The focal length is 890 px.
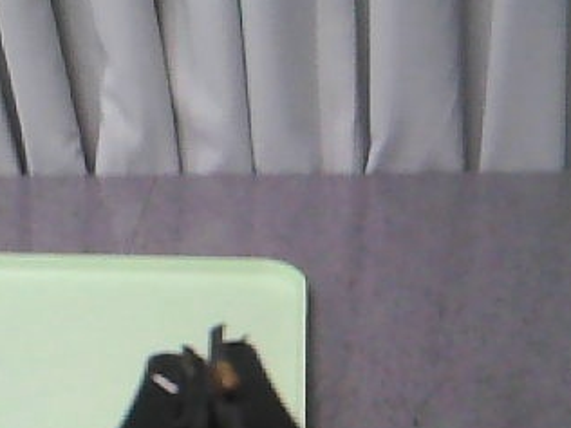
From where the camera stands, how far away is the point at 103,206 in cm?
75.9

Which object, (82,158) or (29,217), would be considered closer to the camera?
(29,217)

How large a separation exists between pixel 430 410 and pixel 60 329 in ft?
0.77

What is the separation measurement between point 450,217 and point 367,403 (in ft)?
0.87

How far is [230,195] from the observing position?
781 millimetres

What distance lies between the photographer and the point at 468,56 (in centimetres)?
79.1

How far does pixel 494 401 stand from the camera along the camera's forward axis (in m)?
0.51

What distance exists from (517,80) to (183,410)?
0.74 m

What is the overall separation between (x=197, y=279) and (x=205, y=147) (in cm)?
22.2

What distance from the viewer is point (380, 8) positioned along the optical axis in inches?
29.75

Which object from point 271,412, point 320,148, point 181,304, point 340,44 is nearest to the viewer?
point 271,412

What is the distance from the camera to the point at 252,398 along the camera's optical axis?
98 mm

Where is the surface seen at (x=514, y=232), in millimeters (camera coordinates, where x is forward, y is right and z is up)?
(715, 175, -13)

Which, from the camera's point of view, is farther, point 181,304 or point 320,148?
point 320,148

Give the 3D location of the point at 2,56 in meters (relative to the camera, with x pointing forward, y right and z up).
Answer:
(0.797, -0.261, 0.145)

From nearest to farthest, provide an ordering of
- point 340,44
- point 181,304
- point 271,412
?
point 271,412 → point 181,304 → point 340,44

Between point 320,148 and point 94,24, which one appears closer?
point 94,24

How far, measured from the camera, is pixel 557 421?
1.636 ft

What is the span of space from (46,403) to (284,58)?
401mm

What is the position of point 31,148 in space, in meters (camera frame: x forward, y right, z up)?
(0.821, -0.240, 0.061)

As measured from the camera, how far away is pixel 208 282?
0.63 m

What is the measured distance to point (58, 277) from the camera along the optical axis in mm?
632

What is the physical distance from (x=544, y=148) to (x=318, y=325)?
0.34 m
